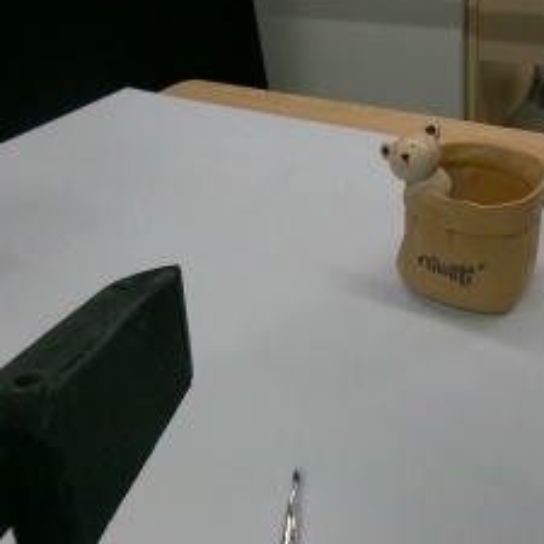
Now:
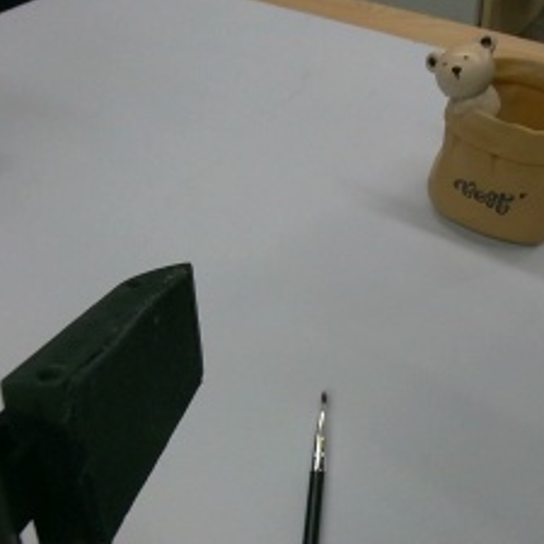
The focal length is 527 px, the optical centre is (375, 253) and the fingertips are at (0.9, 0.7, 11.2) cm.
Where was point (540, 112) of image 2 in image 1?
[497, 189]
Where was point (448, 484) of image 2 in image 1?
out of view
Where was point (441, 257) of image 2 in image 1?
[414, 331]
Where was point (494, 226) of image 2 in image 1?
[461, 297]
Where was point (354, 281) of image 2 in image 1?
[329, 360]
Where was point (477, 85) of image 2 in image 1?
[427, 169]
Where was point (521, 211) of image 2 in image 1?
[482, 281]
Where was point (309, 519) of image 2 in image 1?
out of view
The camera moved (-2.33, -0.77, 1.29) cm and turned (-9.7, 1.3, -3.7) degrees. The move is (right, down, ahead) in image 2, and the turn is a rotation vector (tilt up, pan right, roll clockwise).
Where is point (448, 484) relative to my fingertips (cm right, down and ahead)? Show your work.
Same point in image 1: out of view, so can't triangulate
Depth by eye ≈ 20.8 cm
Right of the camera = (x − centre x) × depth / focal length = (448 − 375) × 20.8 / 527 = 2.9 cm
Down from the camera = (y − centre y) × depth / focal length = (484 − 253) × 20.8 / 527 = 9.1 cm
Offset = (right, down, depth) − fingertips = (2.9, 9.1, 20.8) − (0.9, 0.7, 11.2) = (2.0, 8.4, 9.6) cm
Would closing now pinch that exact spot? no
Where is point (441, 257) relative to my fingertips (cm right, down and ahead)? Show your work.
Same point in image 1: (414, 331)
Lens distortion: small
Corrected for the turn = (414, 331) rotated by (9.7, -1.3, 3.7) degrees = (399, 243)
Disparity in x = 399 − 441 = -42 px
Pixels from centre = 399 − 375 = 24 px
Depth = (focal length × move right − pixels from centre × move ahead) / disparity = (527 × (-2.33) − 24 × 1.29) / (-42) = (-1227.91 − 30.96) / (-42) = -1258.87 / (-42) = 30.0 cm
Right of the camera = (x − centre x) × depth / focal length = (441 − 375) × 30.0 / 527 = 3.8 cm
Down from the camera = (y − centre y) × depth / focal length = (257 − 253) × 30.0 / 527 = 0.2 cm
Offset = (right, down, depth) − fingertips = (3.8, 0.2, 30.0) − (0.9, 0.7, 11.2) = (2.9, -0.5, 18.8) cm
Would closing now pinch that exact spot? no
